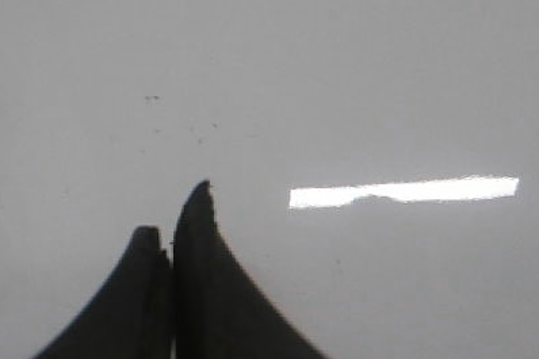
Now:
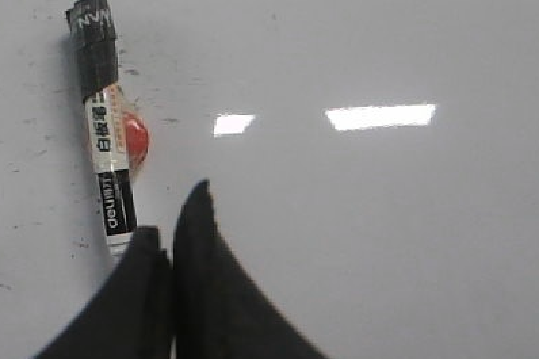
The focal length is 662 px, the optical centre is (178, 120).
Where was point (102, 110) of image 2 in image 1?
hidden
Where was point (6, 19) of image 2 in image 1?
hidden
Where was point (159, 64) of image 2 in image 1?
hidden
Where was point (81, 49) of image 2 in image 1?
hidden
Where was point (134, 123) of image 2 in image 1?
hidden
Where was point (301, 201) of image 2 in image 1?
out of view
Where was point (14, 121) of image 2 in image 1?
hidden
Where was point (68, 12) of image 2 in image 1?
hidden
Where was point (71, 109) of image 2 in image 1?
hidden
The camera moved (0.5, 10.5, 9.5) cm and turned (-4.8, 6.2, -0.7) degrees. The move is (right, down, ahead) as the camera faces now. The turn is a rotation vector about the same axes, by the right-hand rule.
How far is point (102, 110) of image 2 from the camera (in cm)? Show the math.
Match in image 1: hidden, so can't triangulate
Depth by eye ≈ 30.2 cm
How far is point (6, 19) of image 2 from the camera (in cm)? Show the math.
Match in image 1: hidden, so can't triangulate
Depth by eye ≈ 32.8 cm
